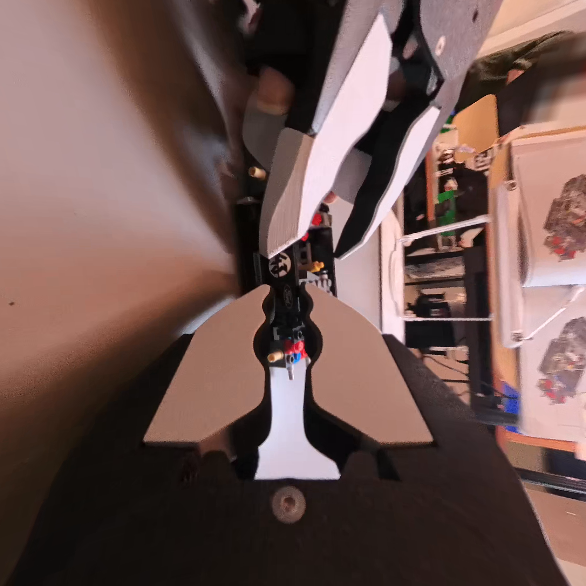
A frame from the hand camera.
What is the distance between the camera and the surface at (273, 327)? I'd estimate 0.145 m.
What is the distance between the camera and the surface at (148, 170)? I'd estimate 0.105 m.
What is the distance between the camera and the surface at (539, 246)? I'd estimate 0.342 m.
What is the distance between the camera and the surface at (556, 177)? I'd estimate 0.356 m.
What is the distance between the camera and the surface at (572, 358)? I'd estimate 0.343 m.
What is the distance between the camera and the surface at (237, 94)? I'd estimate 0.154 m.
